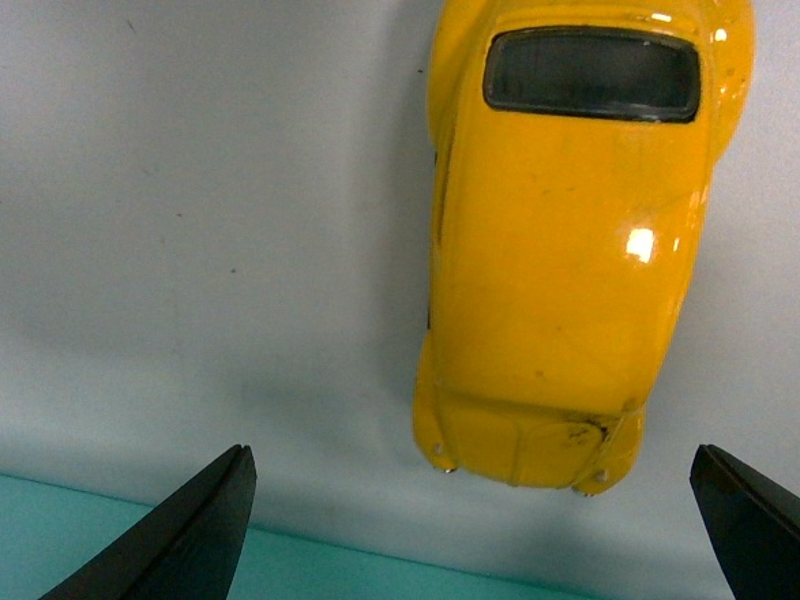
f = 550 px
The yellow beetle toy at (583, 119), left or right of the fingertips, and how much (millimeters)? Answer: Right 12mm.
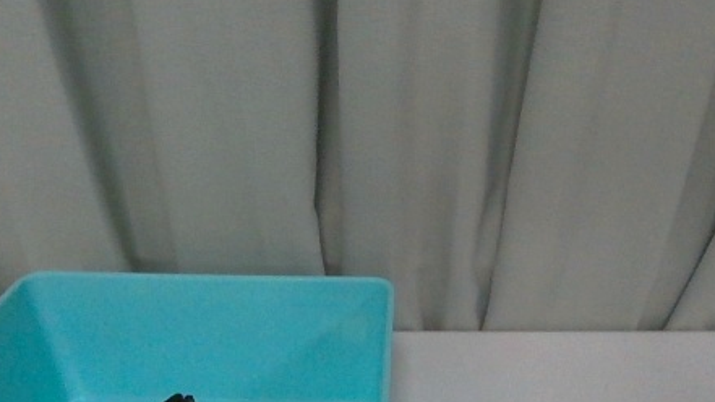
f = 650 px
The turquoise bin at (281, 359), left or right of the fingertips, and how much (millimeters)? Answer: Left 82mm.
